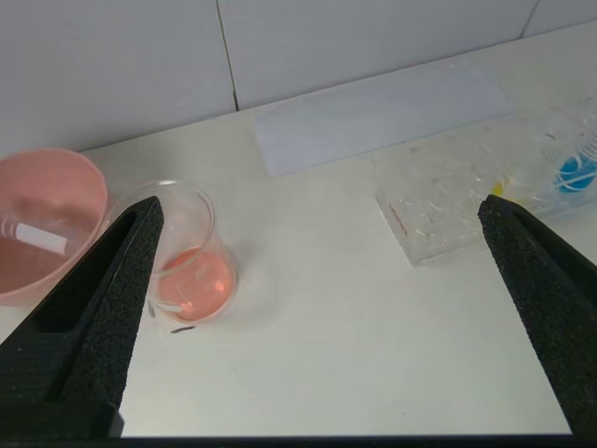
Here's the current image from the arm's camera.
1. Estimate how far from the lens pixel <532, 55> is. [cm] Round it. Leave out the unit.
53
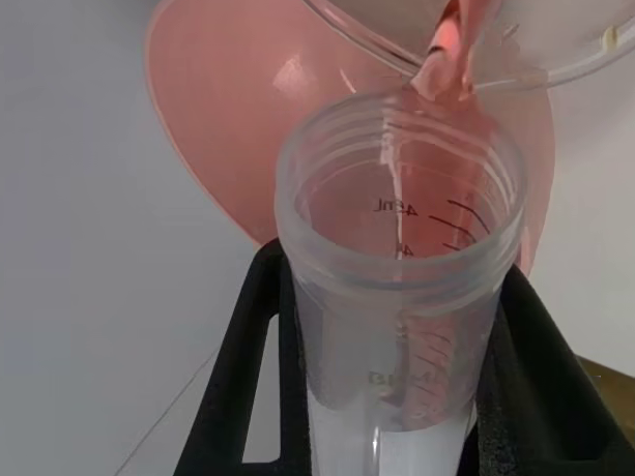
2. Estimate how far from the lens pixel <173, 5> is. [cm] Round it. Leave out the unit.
20
